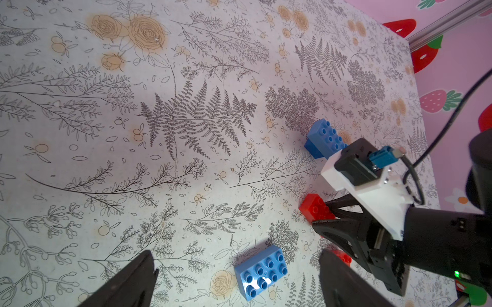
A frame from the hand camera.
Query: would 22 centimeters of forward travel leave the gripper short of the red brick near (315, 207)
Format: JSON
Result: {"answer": false}
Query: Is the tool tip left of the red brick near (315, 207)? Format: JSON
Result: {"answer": true}
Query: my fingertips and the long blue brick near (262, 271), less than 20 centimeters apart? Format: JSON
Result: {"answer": true}
